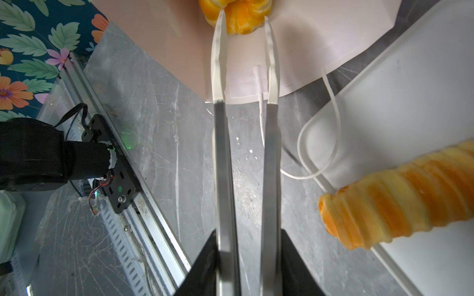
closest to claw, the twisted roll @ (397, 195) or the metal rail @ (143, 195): the twisted roll
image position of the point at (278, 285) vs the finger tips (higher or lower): lower
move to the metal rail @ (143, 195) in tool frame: 7.3 in left, 5.0 in down, 6.6 in forward
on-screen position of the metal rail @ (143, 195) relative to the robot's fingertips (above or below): above
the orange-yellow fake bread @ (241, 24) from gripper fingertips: 9.0 in
